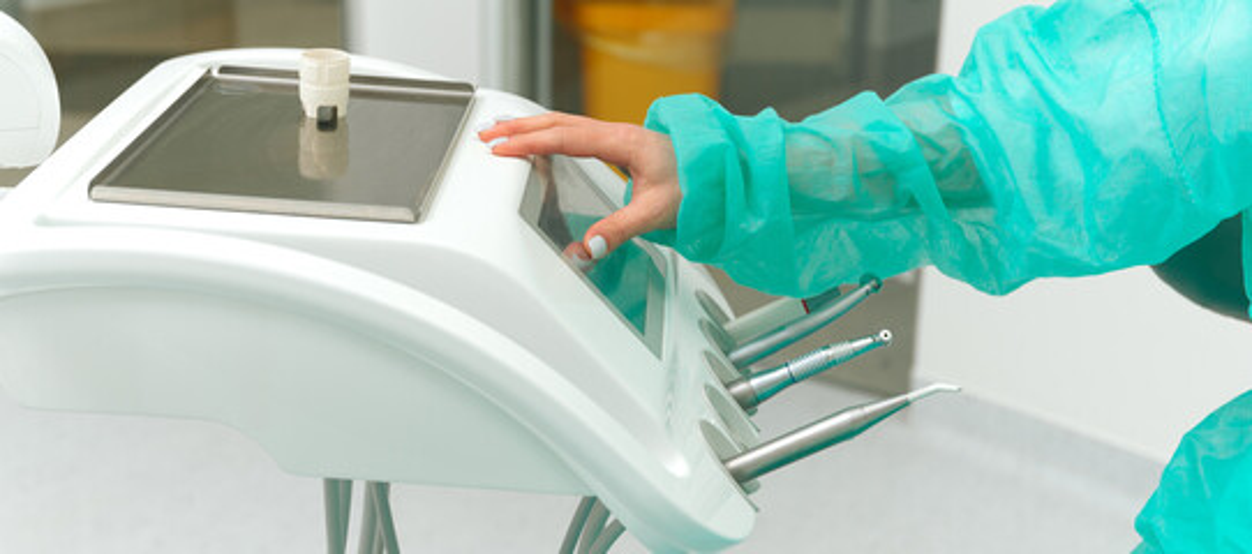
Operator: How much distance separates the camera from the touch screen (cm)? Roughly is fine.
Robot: 162
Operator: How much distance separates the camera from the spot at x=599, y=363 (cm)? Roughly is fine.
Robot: 143
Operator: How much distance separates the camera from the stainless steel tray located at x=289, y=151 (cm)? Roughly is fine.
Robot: 153
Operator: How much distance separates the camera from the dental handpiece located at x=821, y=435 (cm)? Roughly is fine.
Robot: 147
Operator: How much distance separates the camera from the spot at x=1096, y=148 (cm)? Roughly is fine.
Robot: 153
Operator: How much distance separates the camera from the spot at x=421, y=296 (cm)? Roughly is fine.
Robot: 136
